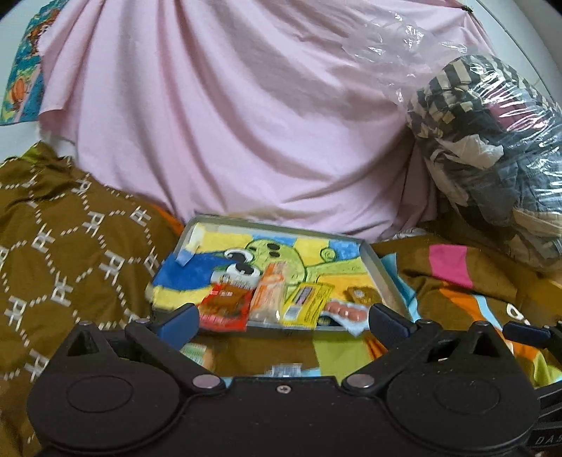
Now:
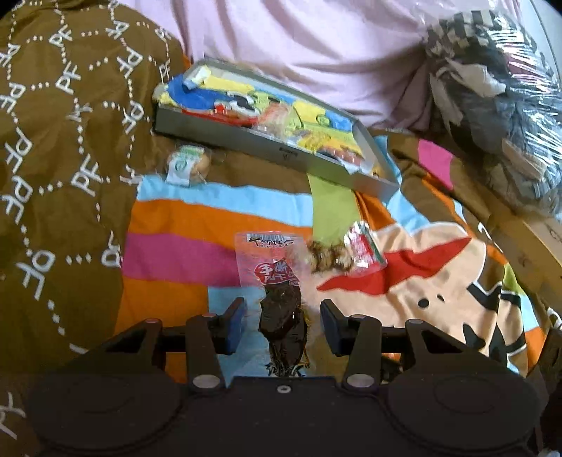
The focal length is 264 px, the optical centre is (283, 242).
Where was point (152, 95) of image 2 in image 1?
[144, 296]
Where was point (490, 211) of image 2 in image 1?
[517, 287]
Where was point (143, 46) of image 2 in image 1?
[121, 245]
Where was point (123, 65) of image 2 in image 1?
[108, 272]
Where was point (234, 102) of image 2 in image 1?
[232, 266]
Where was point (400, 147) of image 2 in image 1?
[411, 266]
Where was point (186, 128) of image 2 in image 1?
hidden
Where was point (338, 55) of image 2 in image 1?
[327, 175]
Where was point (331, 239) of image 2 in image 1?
hidden
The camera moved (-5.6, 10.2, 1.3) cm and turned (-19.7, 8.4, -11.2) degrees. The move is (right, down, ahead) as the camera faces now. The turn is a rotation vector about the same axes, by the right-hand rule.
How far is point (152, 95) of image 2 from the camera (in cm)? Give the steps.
Same point in image 1: (144, 296)
Lens distortion: too large to triangulate
Estimated depth ~ 23.9 cm
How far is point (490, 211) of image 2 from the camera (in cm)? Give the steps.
Same point in image 1: (517, 287)
Lens distortion: too large to triangulate
Estimated depth ~ 46.3 cm
